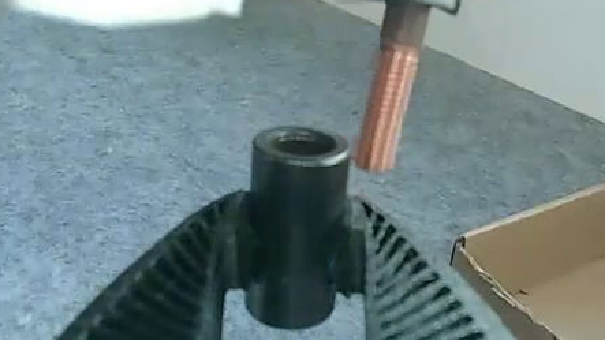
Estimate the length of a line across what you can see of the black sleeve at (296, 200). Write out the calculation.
Actual size ≈ 3.7 cm
Opposite edges: (283, 327), (304, 128)
Size in the image = √((304 − 283)² + (327 − 128)²) = 200 px
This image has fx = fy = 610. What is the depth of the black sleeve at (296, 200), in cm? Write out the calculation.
Distance = focal length × actual size ÷ size in the image = 610 × 3.7 ÷ 200 = 11.3 cm
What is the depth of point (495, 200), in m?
0.379
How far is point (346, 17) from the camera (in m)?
0.650
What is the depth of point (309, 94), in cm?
48.5
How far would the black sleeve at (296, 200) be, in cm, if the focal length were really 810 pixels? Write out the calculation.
Distance = focal length × actual size ÷ size in the image = 810 × 3.7 ÷ 200 = 15.0 cm
